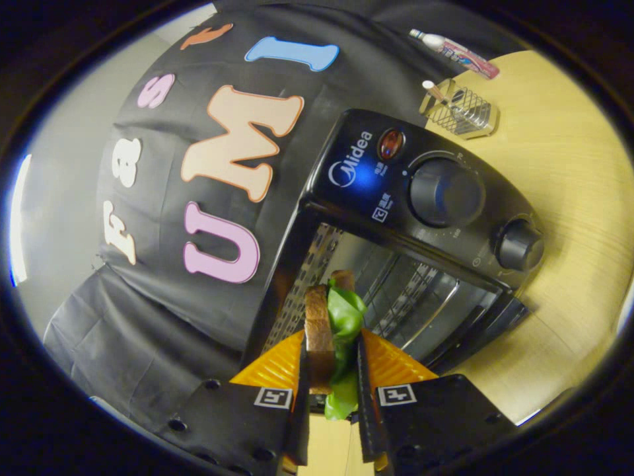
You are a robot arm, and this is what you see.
What's the camera depth reading for the spot at (228, 354)?
A: 0.523 m
B: 0.771 m
B
Would you say the spot at (234, 373) is behind the spot at (277, 360), depth-wise, from the camera's view?
A: No
B: Yes
B
Which of the spot at (250, 157) and the spot at (313, 215) is at the greater distance from the camera?
A: the spot at (313, 215)
B: the spot at (250, 157)
B
Which one is more distant from the lens: the spot at (244, 341) or the spot at (336, 116)?
A: the spot at (244, 341)
B: the spot at (336, 116)
A
The spot at (244, 341) and the spot at (277, 360): distance?
A: 1.553 m
B: 0.903 m
B
